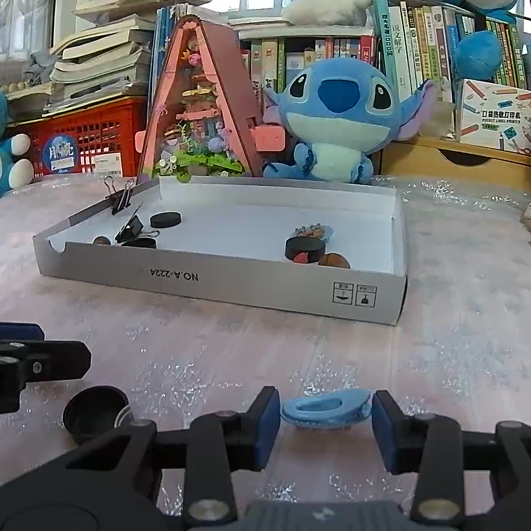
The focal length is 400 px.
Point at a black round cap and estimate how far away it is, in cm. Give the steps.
Location: (296, 245)
Endpoints: (285, 247), (324, 251)
Span in the image = sqrt((324 - 285)^2 + (251 - 247)^2) = 39 px
True span ≈ 3.2 cm
Depth = focal length * true span / span in the image = 400 * 3.2 / 39 = 32.8 cm
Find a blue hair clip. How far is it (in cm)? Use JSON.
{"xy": [343, 408], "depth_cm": 14.6}
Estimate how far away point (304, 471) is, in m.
0.153
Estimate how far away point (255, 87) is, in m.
0.539
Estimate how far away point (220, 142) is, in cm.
45.7
